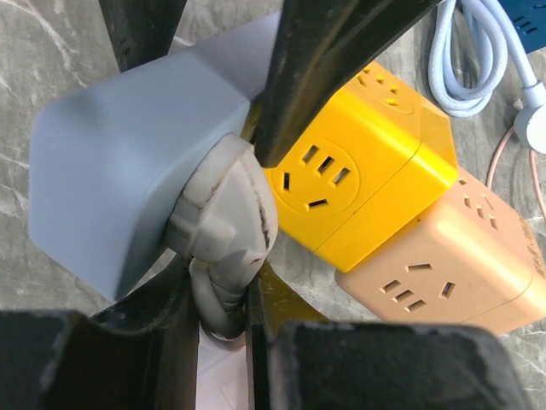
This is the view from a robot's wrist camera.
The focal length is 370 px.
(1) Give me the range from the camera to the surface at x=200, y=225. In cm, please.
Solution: 8.2 cm
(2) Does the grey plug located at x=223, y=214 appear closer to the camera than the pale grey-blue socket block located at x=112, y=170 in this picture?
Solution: No
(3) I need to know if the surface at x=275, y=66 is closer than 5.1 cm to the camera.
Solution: No
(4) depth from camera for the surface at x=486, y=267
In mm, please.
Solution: 129 mm
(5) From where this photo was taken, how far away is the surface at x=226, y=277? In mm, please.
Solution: 94 mm
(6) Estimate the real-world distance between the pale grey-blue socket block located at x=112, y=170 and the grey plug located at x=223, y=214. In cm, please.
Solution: 2.9 cm
